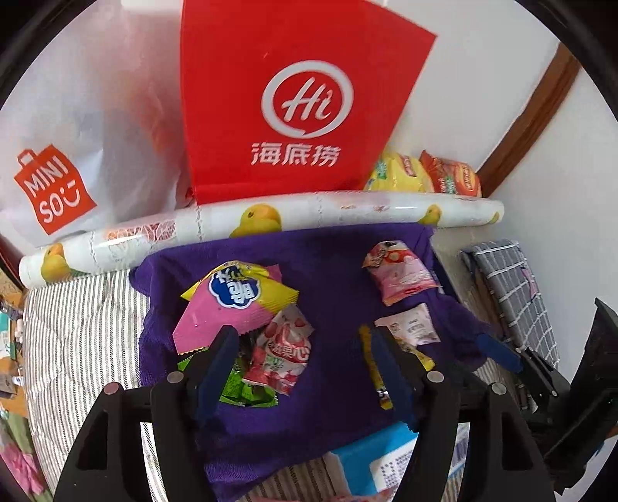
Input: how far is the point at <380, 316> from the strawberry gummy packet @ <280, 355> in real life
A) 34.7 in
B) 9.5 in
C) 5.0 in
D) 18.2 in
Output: C
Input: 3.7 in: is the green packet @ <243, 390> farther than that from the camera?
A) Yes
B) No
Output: A
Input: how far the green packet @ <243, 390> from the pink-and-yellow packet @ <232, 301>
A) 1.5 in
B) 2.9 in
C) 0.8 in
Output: B
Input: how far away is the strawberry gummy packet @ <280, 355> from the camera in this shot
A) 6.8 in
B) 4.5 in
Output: A
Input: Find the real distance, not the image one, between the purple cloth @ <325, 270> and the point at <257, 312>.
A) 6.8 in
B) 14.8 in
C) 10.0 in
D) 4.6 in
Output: D
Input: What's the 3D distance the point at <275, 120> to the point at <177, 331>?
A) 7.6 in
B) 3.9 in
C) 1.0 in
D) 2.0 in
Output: A
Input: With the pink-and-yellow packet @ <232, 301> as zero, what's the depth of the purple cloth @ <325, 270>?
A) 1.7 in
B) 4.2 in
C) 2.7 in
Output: B
